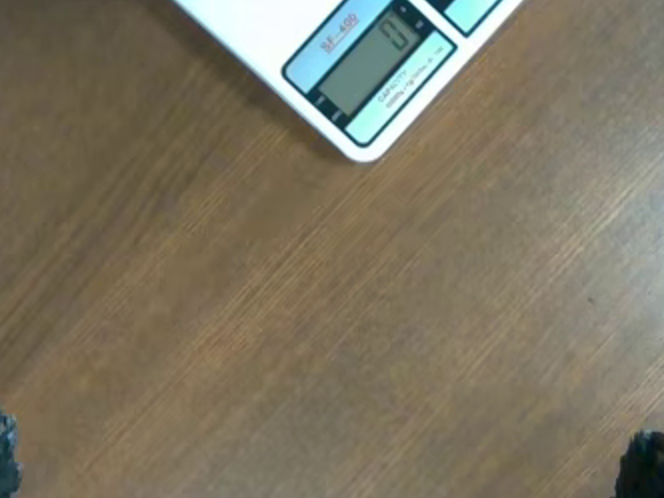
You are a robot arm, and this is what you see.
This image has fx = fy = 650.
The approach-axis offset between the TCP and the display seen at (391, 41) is 24.8 cm.
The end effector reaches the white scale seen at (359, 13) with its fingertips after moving 1.5 cm right, 2.9 cm up and 25.2 cm forward.
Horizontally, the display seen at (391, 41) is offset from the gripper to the right.
